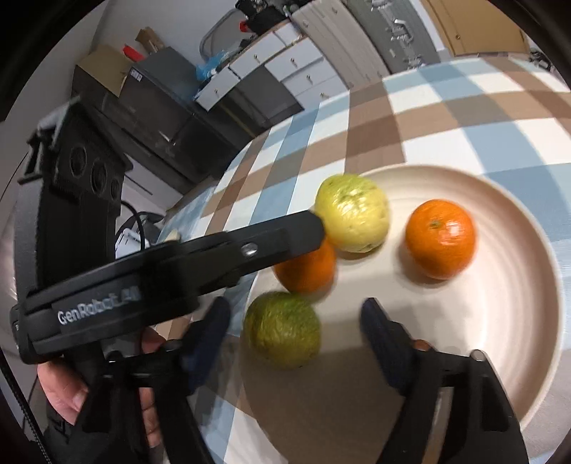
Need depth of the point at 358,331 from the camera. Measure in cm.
12.9
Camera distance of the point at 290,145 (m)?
0.344
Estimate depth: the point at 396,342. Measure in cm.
7.7
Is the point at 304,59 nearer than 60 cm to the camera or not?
no
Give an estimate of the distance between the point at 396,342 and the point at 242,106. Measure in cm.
247.0
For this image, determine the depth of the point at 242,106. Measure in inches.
75.8
